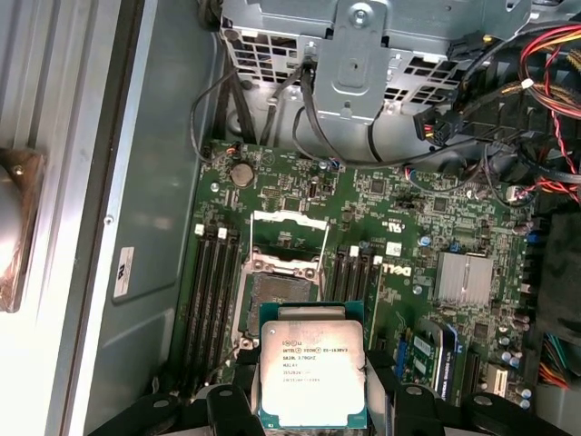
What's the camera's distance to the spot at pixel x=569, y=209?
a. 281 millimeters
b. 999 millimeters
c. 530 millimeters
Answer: a
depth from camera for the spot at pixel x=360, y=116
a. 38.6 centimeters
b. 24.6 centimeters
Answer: b
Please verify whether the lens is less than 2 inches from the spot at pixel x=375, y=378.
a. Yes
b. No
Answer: b
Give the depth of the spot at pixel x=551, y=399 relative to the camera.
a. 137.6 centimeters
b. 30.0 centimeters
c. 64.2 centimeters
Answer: b
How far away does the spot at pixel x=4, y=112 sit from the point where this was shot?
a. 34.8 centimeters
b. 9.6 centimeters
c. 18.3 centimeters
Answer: a
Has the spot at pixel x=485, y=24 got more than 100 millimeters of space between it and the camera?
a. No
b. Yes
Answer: b
